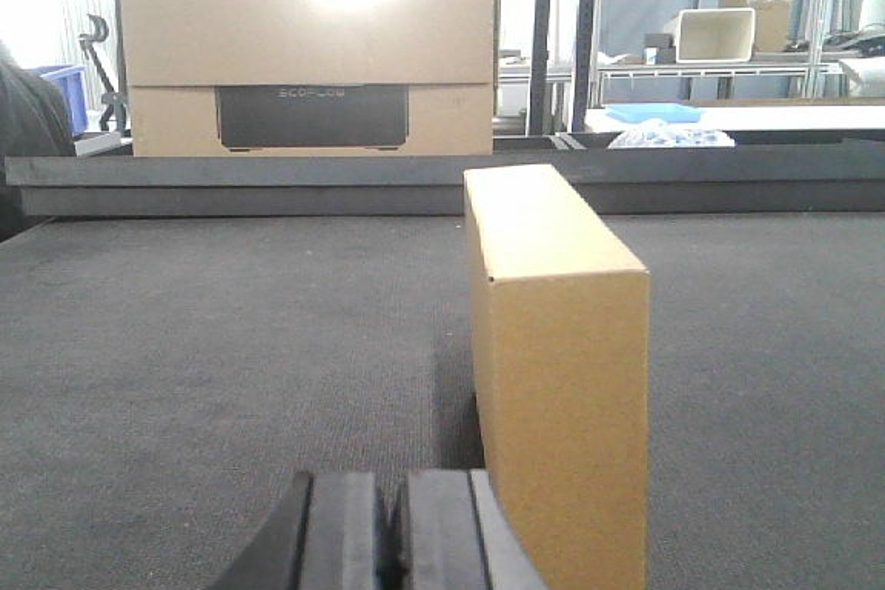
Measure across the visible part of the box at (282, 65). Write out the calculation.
Physical size ≈ 45.5 cm
Edges: (126, 67), (493, 63)
Apparent size = √((493 - 126)² + (67 - 63)²) = 367 px
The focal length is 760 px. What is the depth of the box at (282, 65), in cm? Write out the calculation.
Distance = focal length · physical size / apparent size = 760 · 45.5 / 367 = 94.2 cm
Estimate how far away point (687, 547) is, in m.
0.35
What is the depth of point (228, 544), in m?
0.35
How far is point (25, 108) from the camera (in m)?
1.11
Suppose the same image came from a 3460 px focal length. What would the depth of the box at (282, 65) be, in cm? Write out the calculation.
Distance = focal length · physical size / apparent size = 3460 · 45.5 / 367 = 429.0 cm
